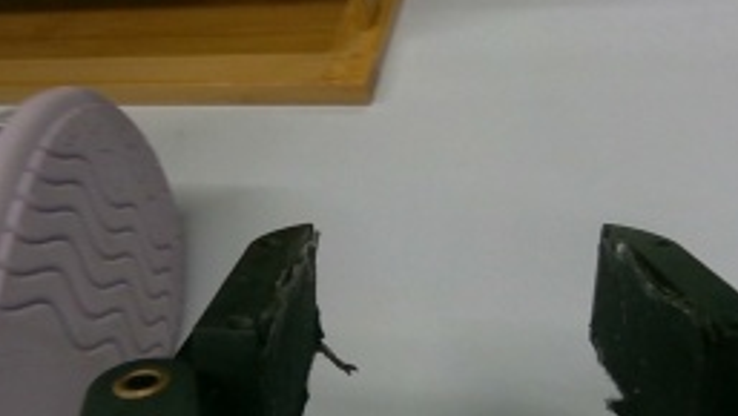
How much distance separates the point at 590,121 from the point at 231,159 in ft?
0.41

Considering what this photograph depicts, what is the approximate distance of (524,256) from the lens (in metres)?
0.18

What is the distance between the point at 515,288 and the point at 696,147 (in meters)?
0.08

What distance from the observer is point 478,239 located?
0.600 ft

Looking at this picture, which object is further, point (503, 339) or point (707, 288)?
point (503, 339)

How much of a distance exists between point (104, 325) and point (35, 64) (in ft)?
0.61

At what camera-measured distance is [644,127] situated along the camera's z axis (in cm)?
20.1

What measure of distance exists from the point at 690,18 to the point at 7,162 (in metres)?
0.23

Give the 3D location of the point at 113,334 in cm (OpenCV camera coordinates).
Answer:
(-5.8, 2.9, 14.3)

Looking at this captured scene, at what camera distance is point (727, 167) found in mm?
184

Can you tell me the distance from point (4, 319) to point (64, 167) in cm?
3.7

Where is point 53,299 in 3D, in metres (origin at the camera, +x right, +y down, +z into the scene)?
(-0.063, 0.018, 0.127)

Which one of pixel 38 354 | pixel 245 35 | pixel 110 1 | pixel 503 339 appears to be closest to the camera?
pixel 38 354

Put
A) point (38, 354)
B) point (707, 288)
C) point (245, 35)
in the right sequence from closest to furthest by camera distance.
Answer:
point (707, 288)
point (38, 354)
point (245, 35)

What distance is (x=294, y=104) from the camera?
0.24 meters

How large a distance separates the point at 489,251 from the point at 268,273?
0.10 m

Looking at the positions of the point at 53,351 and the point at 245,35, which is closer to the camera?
the point at 53,351

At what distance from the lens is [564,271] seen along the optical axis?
170 millimetres

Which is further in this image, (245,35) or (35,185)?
(245,35)

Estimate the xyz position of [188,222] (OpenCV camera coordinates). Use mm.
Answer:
(-59, 5, 209)

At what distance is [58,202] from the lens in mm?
135

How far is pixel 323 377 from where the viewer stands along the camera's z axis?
16.2 cm

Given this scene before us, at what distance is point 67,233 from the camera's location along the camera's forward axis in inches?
5.32
